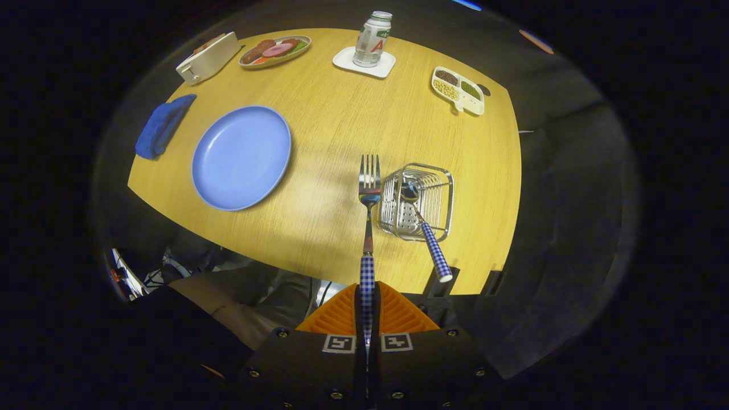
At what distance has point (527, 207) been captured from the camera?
41.4 cm

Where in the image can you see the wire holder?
(418,200)

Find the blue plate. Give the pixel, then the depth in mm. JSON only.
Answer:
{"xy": [241, 157], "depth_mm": 255}

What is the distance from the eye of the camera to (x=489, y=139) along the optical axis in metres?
0.343

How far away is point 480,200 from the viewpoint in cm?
33.1

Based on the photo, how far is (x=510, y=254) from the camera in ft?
1.279

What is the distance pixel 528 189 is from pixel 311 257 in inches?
23.82

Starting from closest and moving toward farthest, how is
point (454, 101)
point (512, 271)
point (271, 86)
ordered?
1. point (271, 86)
2. point (454, 101)
3. point (512, 271)

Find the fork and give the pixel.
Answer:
(369, 188)

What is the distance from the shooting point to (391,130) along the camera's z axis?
0.308 metres

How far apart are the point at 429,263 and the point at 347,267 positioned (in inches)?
5.88

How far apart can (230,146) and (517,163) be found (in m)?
0.648

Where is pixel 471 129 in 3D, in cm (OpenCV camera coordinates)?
(23.1, -21.5, 33.6)

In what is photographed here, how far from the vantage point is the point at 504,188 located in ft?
1.128

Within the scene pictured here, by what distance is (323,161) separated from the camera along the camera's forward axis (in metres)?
0.288

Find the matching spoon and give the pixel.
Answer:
[425,228]

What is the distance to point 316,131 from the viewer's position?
0.286m

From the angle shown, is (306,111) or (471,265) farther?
(471,265)

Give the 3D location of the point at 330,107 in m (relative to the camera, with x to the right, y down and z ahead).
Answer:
(-0.072, -0.223, 0.291)

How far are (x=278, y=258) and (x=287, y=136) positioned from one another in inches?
9.01

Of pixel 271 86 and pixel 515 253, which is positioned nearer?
pixel 271 86
